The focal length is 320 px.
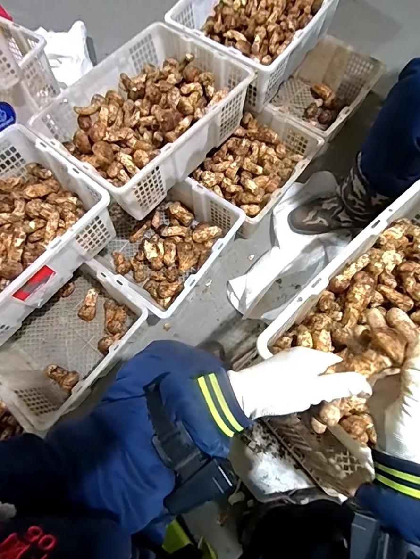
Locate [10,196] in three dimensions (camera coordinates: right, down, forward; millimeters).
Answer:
(-500, -208, 793)

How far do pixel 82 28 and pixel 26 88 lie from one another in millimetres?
558

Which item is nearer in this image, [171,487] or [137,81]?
[171,487]

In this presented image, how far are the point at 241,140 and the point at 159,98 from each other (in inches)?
10.73

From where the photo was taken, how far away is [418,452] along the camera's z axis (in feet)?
1.047

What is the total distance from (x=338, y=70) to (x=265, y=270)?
2.521 ft

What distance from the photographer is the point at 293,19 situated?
886 millimetres

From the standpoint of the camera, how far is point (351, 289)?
0.568 meters

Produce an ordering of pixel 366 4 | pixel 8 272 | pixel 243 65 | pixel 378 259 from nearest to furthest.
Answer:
pixel 378 259
pixel 8 272
pixel 243 65
pixel 366 4

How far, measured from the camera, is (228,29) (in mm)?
897

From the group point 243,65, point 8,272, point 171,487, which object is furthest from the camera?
point 243,65

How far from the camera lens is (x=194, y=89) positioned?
84.5cm

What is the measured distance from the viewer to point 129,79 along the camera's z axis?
33.48 inches

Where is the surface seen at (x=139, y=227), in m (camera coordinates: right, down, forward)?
(-0.220, -0.163, 0.986)

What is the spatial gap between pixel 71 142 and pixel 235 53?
479 mm

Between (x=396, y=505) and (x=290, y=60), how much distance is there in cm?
103.0

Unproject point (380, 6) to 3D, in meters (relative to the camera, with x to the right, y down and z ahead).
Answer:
(0.691, -1.108, 1.282)

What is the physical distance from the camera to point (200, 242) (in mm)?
942

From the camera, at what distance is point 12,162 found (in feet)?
2.665

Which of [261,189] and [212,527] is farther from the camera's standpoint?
[261,189]

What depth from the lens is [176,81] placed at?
84.5 centimetres

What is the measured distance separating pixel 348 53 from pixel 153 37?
63.1 centimetres

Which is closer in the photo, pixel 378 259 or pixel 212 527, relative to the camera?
pixel 378 259
